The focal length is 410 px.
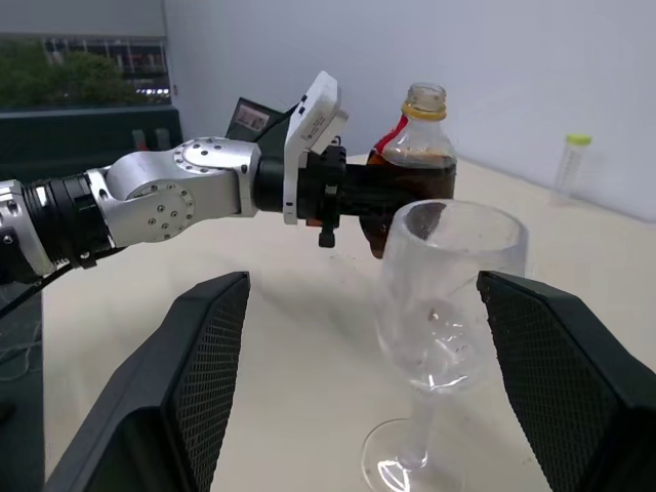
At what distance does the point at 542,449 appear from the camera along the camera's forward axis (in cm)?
7.6

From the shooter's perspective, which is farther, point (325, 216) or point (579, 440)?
point (325, 216)

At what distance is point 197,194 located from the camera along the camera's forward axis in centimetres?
31.3

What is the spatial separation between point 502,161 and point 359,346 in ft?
1.94

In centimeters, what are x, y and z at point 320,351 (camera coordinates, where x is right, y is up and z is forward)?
(-0.1, -9.2, 35.5)

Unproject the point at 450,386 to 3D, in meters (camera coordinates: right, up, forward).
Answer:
(0.058, -0.063, 0.182)

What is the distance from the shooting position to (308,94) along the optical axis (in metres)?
0.29

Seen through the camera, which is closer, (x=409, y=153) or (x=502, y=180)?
(x=409, y=153)

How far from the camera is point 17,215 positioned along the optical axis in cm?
26.8

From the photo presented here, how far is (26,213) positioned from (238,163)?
0.485 ft

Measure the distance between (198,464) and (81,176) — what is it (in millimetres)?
294

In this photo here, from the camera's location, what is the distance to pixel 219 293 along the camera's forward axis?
0.08 m

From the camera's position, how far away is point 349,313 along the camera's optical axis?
0.40m

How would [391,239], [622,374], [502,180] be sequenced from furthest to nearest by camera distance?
[502,180], [391,239], [622,374]

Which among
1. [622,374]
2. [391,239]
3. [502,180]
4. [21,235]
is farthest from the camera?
[502,180]

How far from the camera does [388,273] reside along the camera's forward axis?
0.19m

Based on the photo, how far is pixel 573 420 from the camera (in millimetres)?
67

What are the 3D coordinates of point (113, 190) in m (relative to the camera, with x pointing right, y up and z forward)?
(-0.151, 0.041, 0.292)

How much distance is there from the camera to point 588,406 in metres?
0.06

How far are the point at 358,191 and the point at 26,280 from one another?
24.7 centimetres

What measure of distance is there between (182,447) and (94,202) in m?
0.27

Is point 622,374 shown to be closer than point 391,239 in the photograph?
Yes

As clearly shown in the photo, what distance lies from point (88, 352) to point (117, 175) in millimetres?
155
